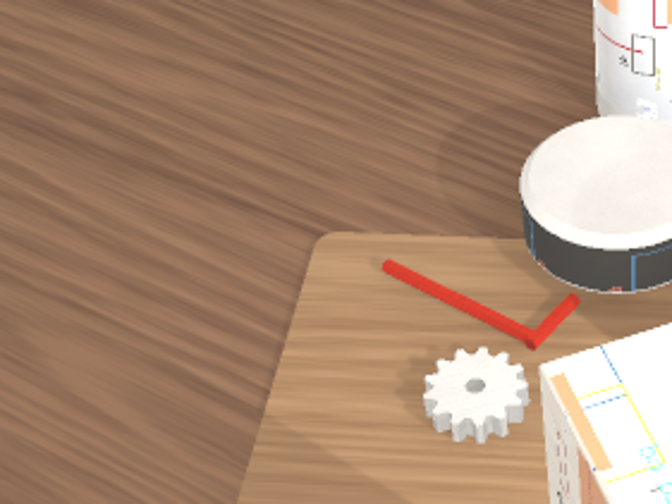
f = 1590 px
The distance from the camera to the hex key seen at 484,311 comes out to 669 millimeters.
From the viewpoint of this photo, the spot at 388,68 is 813 millimeters away.
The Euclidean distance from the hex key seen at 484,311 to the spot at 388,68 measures 189 millimeters.
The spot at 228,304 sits 707 millimeters from the camera.
